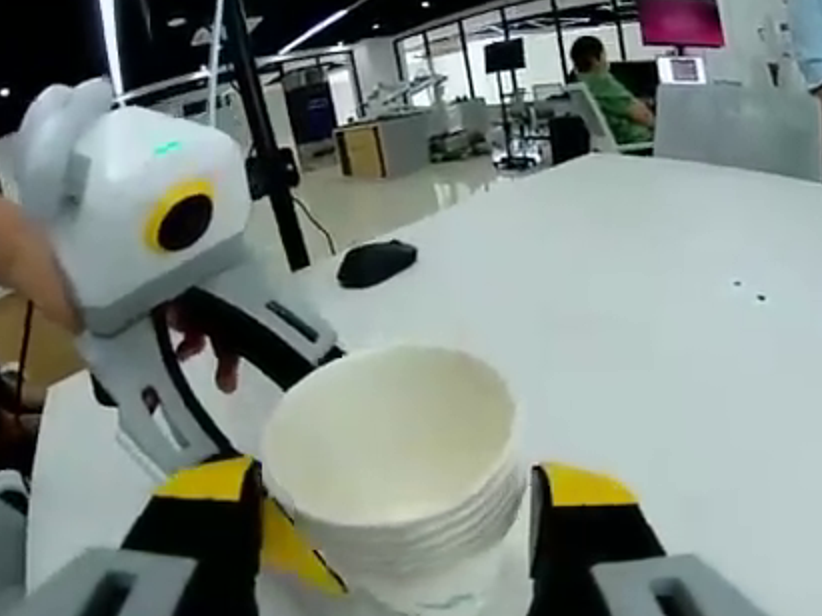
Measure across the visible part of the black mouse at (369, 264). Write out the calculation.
Actual size ≈ 10.4 cm
Edge pixels: (336, 276), (417, 248)
Size in the image = sqrt((417 - 336)^2 + (276 - 248)^2) = 86 px
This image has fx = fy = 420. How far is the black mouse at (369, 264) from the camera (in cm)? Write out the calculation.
Depth = focal length * actual size / size in the image = 420 * 10.4 / 86 = 50.8 cm
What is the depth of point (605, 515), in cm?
7.3
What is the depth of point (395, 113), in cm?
500.0
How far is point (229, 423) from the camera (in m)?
0.289
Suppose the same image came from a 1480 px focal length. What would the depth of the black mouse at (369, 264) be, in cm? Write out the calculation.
Depth = focal length * actual size / size in the image = 1480 * 10.4 / 86 = 179.0 cm
